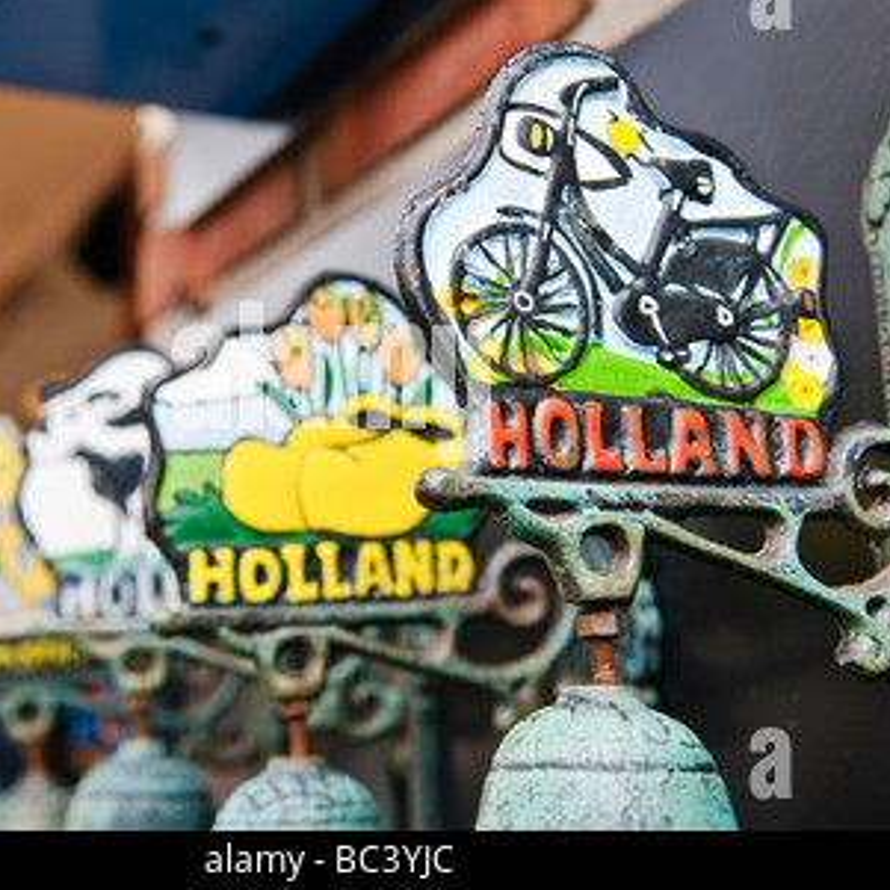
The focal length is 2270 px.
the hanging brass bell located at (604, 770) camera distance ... 633 mm
